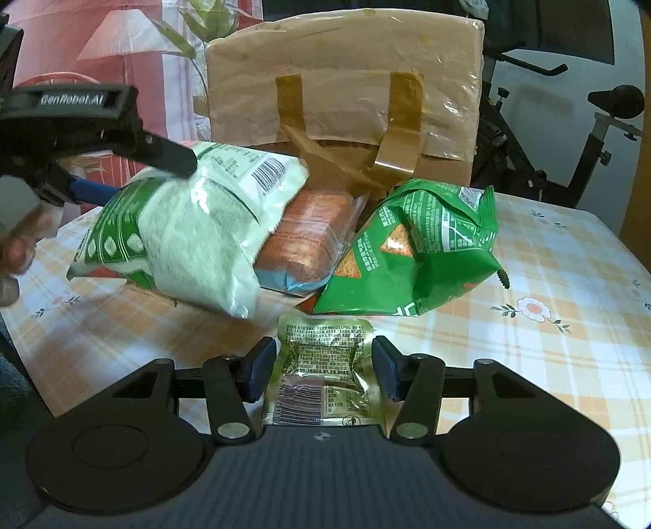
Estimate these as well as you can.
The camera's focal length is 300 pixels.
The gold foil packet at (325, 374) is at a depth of 11.9 centimetres.
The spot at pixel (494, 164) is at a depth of 110.0 centimetres.
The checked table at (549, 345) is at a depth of 16.2 centimetres.
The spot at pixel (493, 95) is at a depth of 101.0 centimetres.
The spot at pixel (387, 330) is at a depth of 18.8 centimetres.
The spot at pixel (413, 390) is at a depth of 7.3 centimetres.
